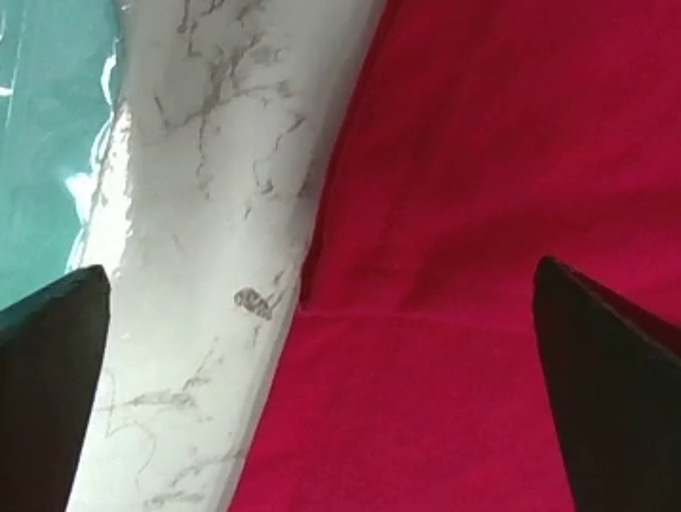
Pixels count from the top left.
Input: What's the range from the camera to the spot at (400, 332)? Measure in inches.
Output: 7.3in
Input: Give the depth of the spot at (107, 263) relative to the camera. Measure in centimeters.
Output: 17.6cm
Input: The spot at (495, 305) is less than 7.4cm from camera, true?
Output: Nope
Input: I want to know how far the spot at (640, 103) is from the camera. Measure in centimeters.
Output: 15.6cm
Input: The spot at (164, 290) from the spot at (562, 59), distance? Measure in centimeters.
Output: 10.4cm
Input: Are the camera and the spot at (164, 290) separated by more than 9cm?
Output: Yep
